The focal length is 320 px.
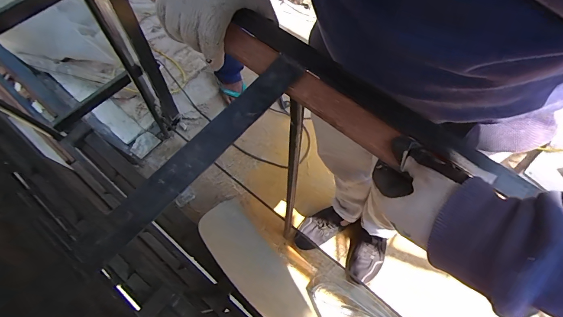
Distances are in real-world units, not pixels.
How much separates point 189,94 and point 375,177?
118.7cm

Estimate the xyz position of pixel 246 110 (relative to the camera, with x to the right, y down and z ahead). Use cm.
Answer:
(-3.6, -4.9, 32.9)

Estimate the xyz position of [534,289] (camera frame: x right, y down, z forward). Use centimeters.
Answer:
(14.3, 7.4, 18.3)

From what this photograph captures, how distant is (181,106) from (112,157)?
0.343 m

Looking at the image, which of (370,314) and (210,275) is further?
(370,314)

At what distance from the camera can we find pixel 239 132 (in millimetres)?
318

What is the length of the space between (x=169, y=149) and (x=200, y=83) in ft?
1.081

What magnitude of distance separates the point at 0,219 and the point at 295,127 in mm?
470

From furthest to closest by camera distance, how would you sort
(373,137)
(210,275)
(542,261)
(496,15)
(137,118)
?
1. (137,118)
2. (210,275)
3. (373,137)
4. (496,15)
5. (542,261)

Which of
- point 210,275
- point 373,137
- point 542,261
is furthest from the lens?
point 210,275

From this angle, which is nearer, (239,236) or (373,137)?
(373,137)

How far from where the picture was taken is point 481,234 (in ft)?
0.688

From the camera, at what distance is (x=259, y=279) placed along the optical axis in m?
1.030

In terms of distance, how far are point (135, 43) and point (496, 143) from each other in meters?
0.956

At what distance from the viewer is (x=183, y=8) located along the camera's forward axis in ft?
1.187

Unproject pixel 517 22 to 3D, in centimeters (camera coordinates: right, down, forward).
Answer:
(15.9, -9.2, 21.8)

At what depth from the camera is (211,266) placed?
2.667 ft

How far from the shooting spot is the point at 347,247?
1101 mm

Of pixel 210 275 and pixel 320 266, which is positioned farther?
pixel 320 266

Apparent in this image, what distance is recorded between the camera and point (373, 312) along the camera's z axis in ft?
3.312

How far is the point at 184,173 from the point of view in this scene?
11.61 inches

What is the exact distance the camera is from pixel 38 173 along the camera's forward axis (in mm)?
591

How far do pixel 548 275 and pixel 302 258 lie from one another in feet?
3.160
